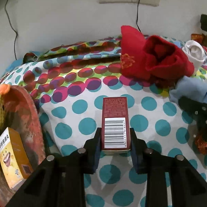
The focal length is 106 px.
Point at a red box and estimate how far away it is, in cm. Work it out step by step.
Pixel: (115, 121)
Endpoints: (101, 124), (129, 123)
Apparent size = √((129 - 101)² + (124 - 123)²) = 28 px
True size ≈ 2.7 cm
Distance from the camera = focal length · true size / apparent size = 106 · 2.7 / 28 = 10.2 cm
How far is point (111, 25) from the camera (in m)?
0.234
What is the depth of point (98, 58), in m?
0.200
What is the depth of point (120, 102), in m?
0.117
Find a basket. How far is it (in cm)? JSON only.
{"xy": [34, 114], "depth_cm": 9.9}
